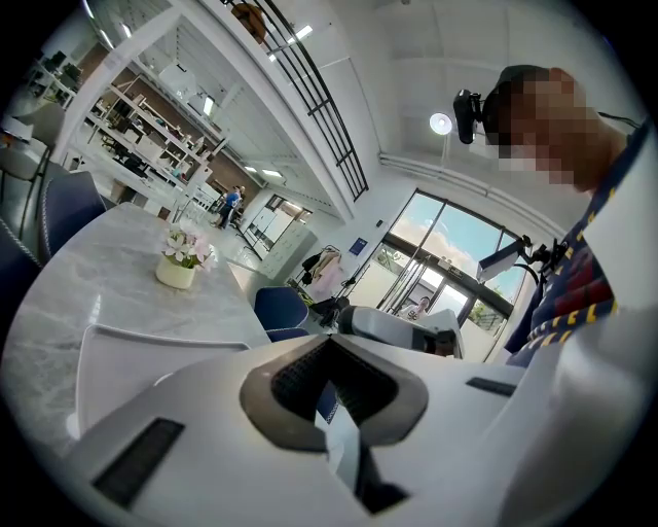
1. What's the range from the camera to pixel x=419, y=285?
10.6 feet
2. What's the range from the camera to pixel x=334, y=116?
8.2 feet
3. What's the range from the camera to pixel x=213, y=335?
1.2 feet
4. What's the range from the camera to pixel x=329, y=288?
11.8 feet
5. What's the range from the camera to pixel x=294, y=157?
10.2 feet
